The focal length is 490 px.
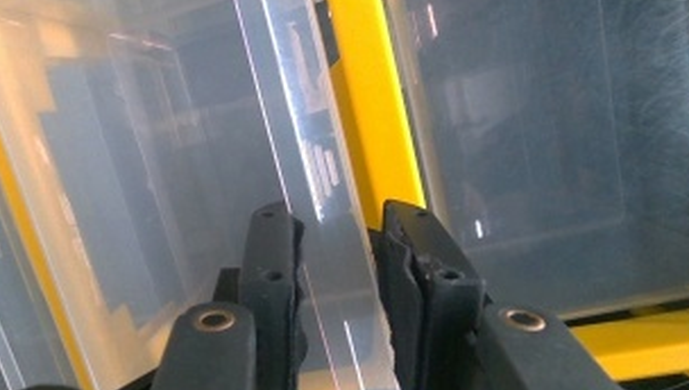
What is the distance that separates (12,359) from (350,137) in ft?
0.361

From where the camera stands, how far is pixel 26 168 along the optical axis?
0.368 feet

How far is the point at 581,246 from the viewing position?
124 millimetres

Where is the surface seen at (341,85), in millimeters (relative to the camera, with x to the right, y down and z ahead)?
(-1, -25, 116)

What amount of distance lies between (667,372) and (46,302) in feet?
0.500

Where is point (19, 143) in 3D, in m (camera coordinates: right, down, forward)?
(-0.078, -0.012, 0.111)

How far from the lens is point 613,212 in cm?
12.8

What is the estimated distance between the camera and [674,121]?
12.3cm

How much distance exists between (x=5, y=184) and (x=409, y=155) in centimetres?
10.5

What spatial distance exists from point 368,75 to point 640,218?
0.076 meters

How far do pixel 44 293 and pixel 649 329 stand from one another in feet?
0.502

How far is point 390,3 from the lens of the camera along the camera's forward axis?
0.394ft

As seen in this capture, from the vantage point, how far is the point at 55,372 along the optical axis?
0.126 m

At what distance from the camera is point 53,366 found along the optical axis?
0.127 meters

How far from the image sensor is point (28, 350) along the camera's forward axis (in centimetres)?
12.7

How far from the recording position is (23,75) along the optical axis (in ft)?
0.341

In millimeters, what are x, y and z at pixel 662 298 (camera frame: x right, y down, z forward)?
(79, 26, 130)
